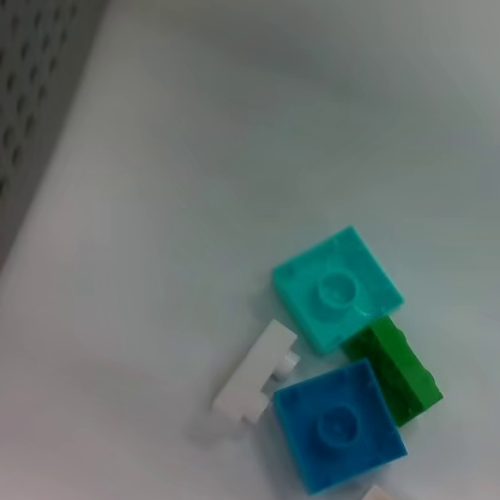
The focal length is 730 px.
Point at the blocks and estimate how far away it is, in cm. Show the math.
Pixel: (337, 288)
Opposite edges: (291, 318), (376, 261)
Span in the image = √((376 - 291)² + (318 - 261)²) = 102 px
Real span ≈ 3.4 cm
Distance = focal length · real span / span in the image = 730 · 3.4 / 102 = 24.3 cm
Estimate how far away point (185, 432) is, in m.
0.22
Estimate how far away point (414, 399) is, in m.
0.22
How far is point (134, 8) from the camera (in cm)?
27.1
